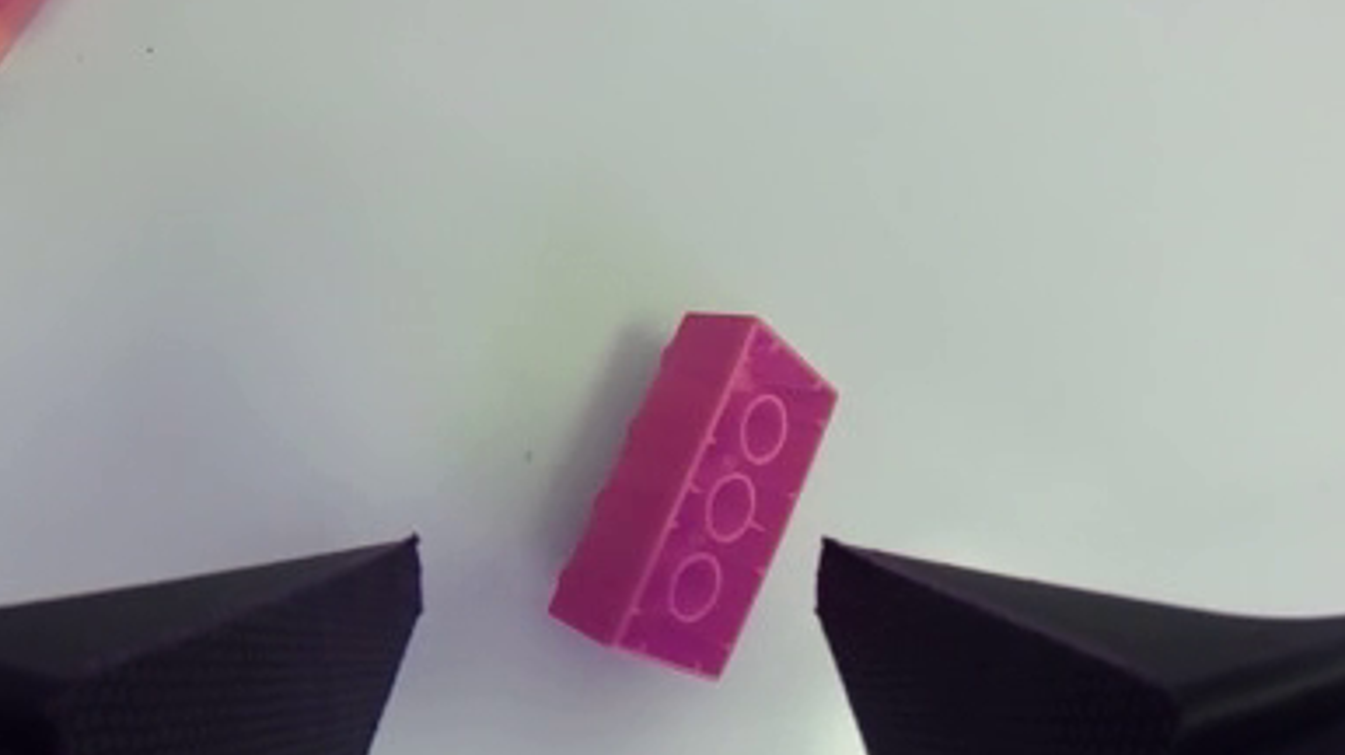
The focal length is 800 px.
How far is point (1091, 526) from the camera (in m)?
0.167
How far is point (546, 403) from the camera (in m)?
0.170
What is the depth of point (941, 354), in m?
0.176
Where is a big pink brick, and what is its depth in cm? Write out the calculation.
Position in the image: (672, 557)
Opposite edges: (630, 648), (774, 337)
Span in the image = √((774 − 630)² + (648 − 337)²) = 343 px
True span ≈ 6.4 cm
Depth = focal length × true span ÷ span in the image = 800 × 6.4 ÷ 343 = 14.9 cm
